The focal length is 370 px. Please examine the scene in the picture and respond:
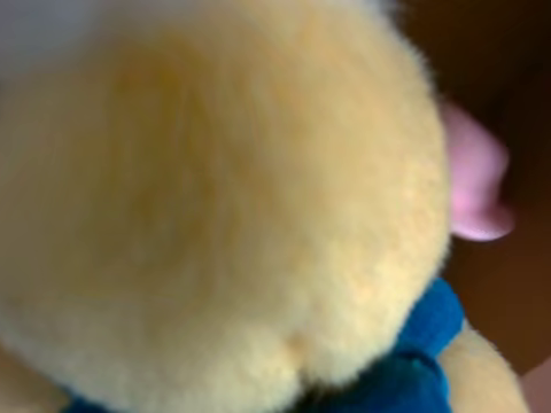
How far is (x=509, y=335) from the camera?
141 mm

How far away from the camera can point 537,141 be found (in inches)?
5.80

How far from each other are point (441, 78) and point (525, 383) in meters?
0.116

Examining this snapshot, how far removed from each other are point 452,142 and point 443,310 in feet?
0.212

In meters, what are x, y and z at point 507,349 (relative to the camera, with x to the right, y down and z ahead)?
(0.085, 0.052, 0.141)

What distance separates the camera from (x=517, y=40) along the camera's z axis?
5.90 inches

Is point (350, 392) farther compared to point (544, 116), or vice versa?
point (544, 116)

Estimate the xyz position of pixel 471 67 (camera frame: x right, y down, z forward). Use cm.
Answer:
(7.8, -5.6, 15.3)

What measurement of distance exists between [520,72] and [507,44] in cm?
1.5

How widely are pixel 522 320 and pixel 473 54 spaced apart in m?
0.102

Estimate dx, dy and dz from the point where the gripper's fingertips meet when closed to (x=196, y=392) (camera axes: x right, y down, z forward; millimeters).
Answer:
(-5, -5, -38)

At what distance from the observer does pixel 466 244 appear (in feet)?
0.536

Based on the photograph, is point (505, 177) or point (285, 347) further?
point (505, 177)

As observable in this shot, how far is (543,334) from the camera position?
0.435ft

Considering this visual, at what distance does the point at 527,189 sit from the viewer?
14.7cm

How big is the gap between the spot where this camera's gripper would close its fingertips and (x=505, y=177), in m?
0.124

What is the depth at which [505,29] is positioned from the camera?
0.146 m

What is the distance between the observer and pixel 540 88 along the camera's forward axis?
15.1cm

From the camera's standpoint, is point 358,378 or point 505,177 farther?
point 505,177

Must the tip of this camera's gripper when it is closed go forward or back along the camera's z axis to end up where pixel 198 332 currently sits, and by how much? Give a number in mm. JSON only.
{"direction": "back", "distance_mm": 37}

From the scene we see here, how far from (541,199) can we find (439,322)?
91mm

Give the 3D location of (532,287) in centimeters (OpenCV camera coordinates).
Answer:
(9.2, 2.9, 13.8)

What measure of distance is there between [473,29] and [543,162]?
5.6 cm

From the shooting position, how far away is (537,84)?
152 mm
